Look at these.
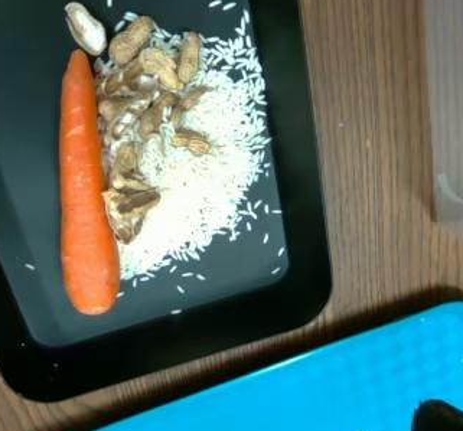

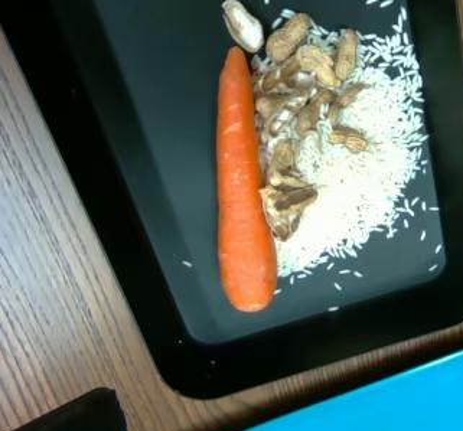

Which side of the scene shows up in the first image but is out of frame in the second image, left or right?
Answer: Right
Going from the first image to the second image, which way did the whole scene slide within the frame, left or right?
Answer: Right
